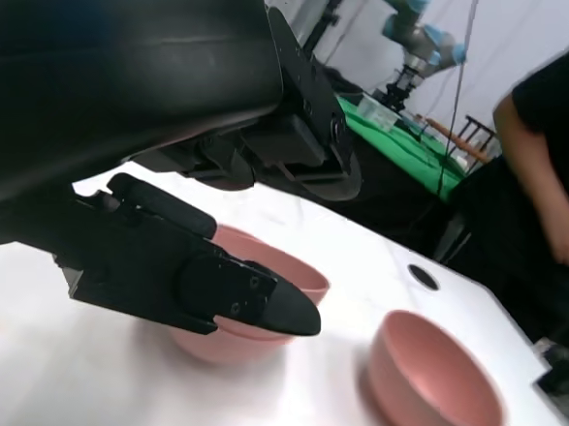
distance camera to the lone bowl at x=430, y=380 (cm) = 37.3
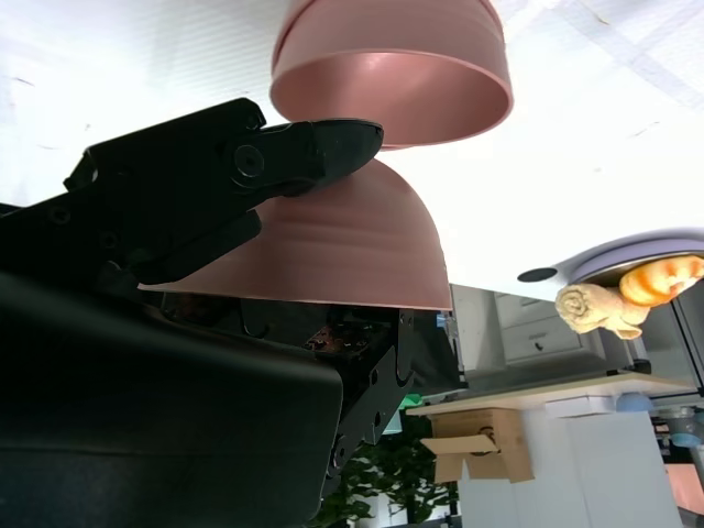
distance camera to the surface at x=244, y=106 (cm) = 8.9
